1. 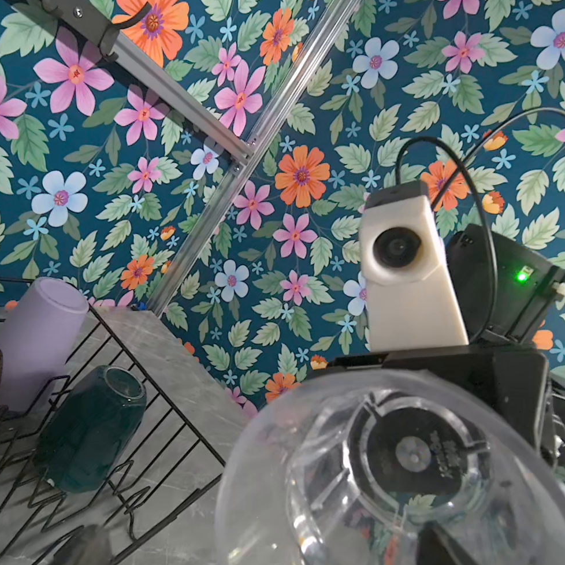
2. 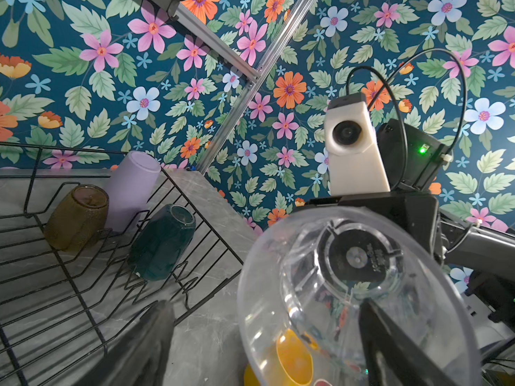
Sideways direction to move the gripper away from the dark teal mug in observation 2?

right

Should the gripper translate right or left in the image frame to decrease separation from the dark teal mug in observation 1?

left

